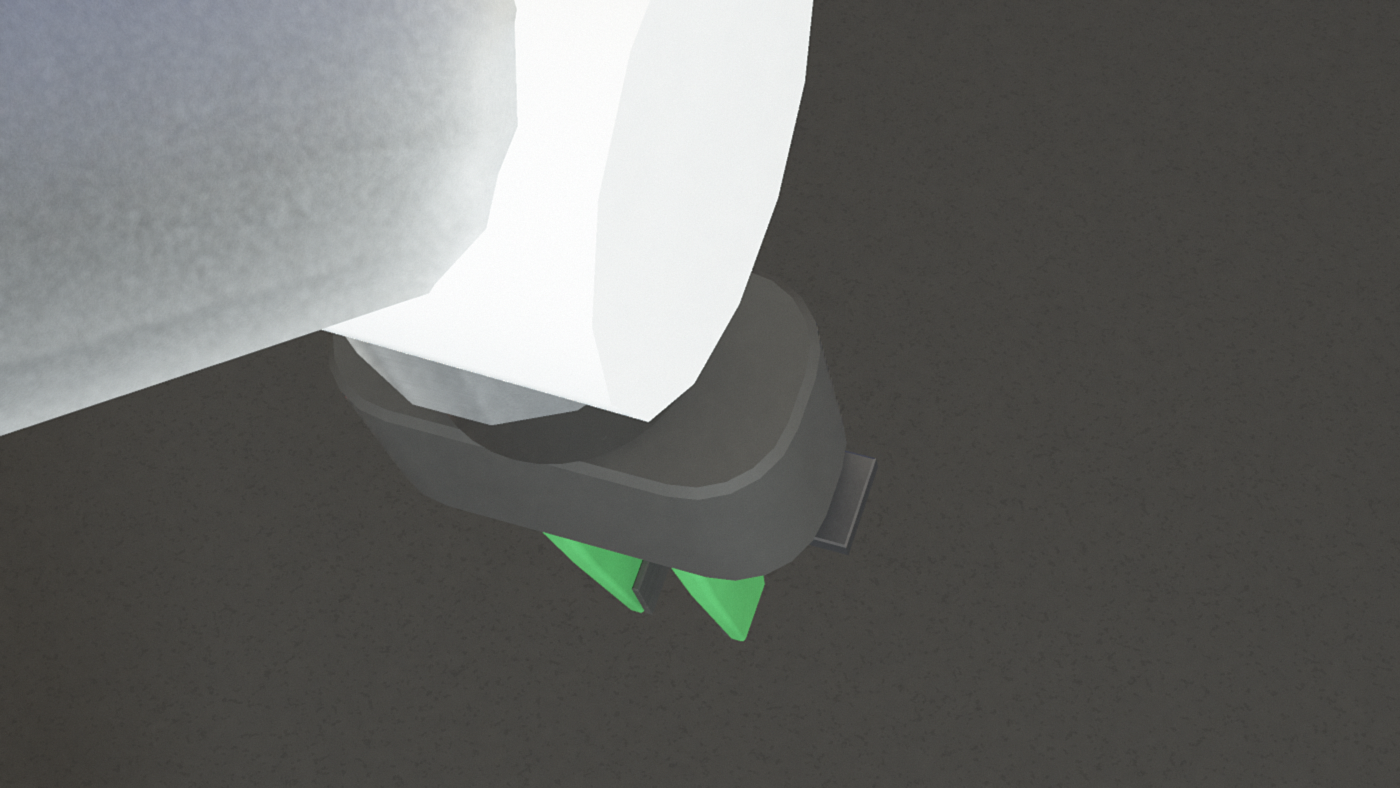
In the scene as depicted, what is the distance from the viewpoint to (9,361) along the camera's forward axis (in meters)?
0.232

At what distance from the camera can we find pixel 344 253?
301 millimetres

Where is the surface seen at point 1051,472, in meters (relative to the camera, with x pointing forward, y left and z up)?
(0.915, -0.143, -0.032)

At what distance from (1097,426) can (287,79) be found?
696 mm

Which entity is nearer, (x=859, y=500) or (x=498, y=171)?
(x=498, y=171)

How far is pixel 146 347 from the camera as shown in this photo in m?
0.265

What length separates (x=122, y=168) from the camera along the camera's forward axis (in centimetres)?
23.9

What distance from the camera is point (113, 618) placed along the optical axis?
0.868 meters

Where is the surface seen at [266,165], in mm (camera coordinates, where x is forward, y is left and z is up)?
(268, 52, 27)

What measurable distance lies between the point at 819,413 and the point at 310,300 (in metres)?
0.209

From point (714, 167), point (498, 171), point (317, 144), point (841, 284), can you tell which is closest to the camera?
point (317, 144)

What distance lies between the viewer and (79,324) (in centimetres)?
24.3

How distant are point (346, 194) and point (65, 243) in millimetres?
64

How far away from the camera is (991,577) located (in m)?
0.876

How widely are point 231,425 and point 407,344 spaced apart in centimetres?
58.1

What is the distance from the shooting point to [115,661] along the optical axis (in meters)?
0.853

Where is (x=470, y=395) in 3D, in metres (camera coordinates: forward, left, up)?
(0.432, 0.044, 0.000)

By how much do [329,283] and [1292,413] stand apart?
699mm

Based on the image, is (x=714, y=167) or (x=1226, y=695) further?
(x=1226, y=695)

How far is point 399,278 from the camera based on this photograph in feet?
1.095

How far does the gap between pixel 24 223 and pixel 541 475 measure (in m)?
0.279

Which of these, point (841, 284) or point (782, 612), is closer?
point (782, 612)

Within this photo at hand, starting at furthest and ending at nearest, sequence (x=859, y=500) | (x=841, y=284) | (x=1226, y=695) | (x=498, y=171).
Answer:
(x=841, y=284) > (x=1226, y=695) > (x=859, y=500) > (x=498, y=171)
